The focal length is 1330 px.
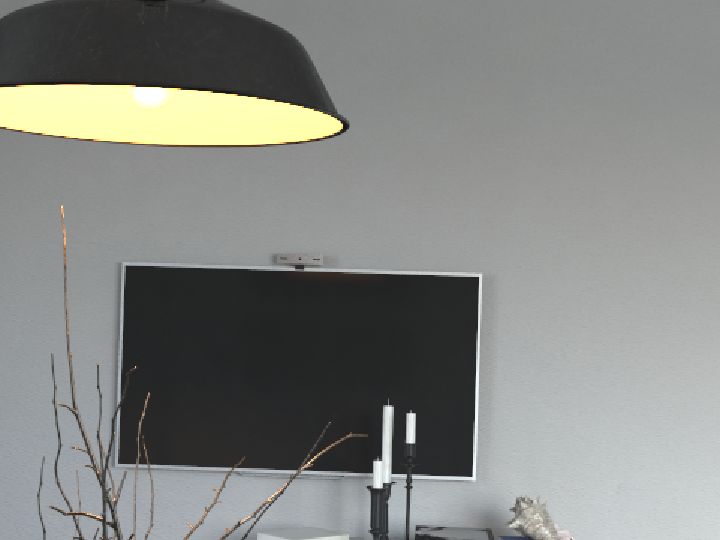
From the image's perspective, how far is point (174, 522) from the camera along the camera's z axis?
3.93 m

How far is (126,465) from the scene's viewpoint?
12.8 feet

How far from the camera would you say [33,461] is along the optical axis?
395 centimetres

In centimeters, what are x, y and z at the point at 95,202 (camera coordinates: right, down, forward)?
(-79, -20, 398)

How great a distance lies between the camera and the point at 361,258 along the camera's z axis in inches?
155

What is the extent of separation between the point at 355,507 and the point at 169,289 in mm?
849

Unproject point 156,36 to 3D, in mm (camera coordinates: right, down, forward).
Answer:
(-222, -254, 1454)

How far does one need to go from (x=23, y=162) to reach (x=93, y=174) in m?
0.22

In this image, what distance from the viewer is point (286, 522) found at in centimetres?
392

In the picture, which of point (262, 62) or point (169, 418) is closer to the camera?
point (262, 62)

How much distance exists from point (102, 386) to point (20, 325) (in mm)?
310

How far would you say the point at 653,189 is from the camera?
3919mm

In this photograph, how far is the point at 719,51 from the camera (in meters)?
3.93

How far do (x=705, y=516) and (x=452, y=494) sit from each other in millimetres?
742

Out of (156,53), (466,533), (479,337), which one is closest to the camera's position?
(156,53)

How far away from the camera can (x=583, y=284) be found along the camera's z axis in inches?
154

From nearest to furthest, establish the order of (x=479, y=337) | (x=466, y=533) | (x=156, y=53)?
(x=156, y=53), (x=466, y=533), (x=479, y=337)

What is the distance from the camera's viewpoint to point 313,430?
12.7 feet

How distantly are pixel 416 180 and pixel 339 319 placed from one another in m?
0.47

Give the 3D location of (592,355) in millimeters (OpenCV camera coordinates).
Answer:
(683, 252, 3908)

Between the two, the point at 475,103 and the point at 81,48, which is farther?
the point at 475,103

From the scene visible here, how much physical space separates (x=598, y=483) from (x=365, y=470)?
68 cm
